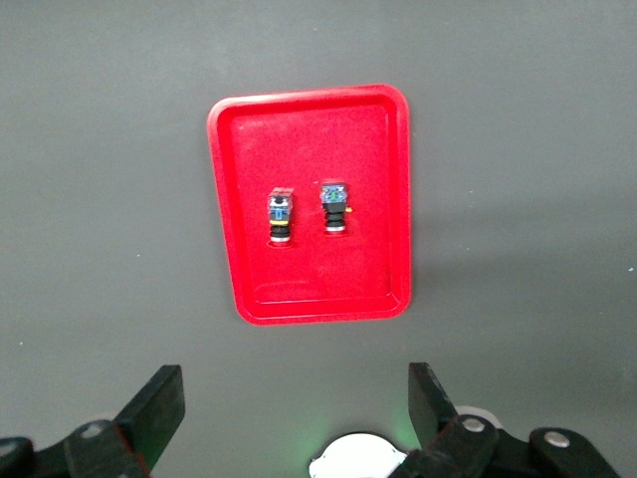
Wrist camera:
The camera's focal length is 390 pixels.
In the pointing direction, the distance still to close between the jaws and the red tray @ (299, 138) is 391 millimetres.
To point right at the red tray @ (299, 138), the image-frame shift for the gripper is up.
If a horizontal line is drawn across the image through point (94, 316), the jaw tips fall below it.
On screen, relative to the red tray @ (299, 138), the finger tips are lower.
